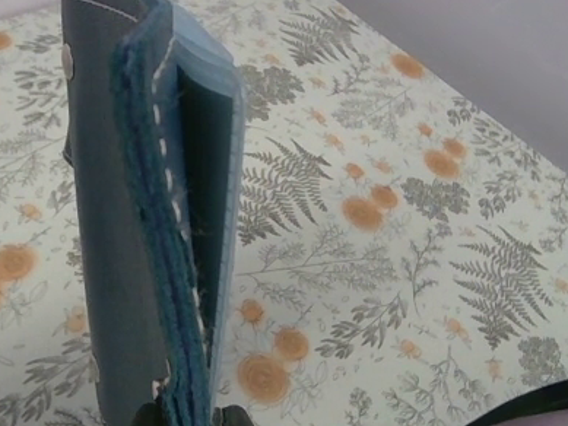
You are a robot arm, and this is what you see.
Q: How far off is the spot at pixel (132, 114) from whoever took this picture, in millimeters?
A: 65
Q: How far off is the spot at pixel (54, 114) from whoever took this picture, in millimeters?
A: 554
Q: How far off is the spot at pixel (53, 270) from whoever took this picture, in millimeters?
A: 453
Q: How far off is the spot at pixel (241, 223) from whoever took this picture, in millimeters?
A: 557
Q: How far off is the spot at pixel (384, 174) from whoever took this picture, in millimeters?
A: 673
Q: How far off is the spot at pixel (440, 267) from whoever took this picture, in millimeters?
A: 614
